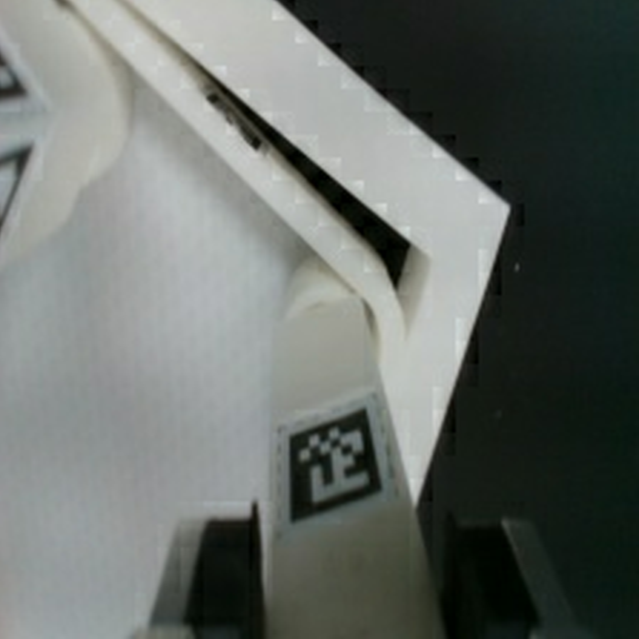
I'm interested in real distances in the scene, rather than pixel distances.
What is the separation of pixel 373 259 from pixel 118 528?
0.438ft

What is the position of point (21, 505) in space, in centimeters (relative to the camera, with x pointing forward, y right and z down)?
(20.2, -13.2, 4.6)

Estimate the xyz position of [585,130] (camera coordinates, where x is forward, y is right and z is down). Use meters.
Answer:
(0.182, 0.107, -0.043)

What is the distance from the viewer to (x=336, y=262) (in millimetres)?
164

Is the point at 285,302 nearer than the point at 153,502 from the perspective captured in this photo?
Yes

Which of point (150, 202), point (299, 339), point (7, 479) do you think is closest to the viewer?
point (299, 339)

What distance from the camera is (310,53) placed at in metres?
0.148

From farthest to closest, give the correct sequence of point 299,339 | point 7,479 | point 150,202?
point 7,479, point 150,202, point 299,339

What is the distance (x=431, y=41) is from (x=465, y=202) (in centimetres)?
4.2

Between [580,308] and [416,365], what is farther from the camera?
[580,308]

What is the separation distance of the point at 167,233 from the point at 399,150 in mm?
93

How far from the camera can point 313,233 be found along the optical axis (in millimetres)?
162

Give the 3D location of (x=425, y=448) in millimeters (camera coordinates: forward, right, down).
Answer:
(173, 41, 28)

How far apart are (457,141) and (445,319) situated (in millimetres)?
45

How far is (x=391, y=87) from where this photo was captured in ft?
0.584

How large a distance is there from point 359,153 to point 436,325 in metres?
0.046

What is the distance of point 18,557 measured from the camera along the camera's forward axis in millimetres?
206

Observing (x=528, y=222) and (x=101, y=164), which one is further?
(x=528, y=222)

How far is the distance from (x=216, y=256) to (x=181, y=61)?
48 millimetres

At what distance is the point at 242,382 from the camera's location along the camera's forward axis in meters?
0.194

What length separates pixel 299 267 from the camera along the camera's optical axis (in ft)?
0.602

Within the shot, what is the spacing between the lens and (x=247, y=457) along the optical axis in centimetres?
20.0

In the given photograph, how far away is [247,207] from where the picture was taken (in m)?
0.181
